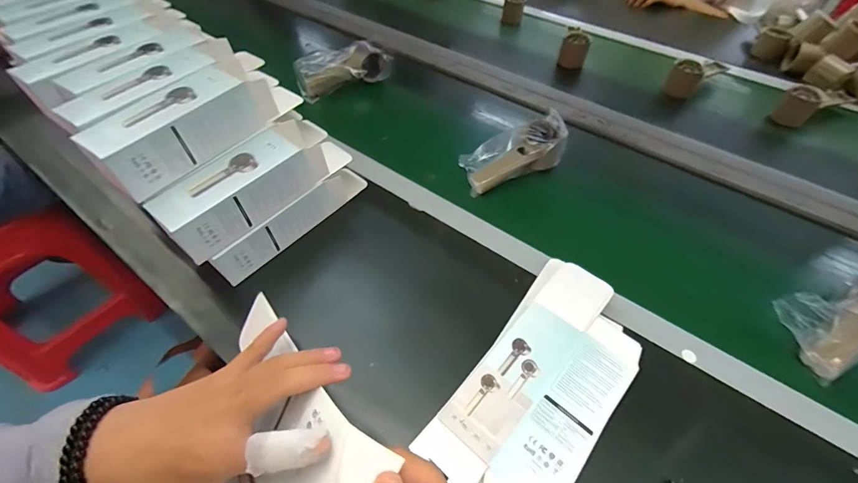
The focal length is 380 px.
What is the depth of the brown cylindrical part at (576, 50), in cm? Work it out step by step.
Opposite edges: (580, 30), (567, 69)
True size ≈ 9.1 cm
Size in pixels = √((580 − 567)² + (69 − 30)²) = 41 px
Distance = focal length × true size / size in pixels = 380 × 9.1 / 41 = 84.3 cm
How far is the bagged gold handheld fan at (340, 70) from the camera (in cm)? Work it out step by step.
Opposite edges: (298, 88), (392, 57)
True size ≈ 19.3 cm
Size in pixels = √((392 − 298)² + (88 − 57)²) = 99 px
Distance = focal length × true size / size in pixels = 380 × 19.3 / 99 = 74.1 cm
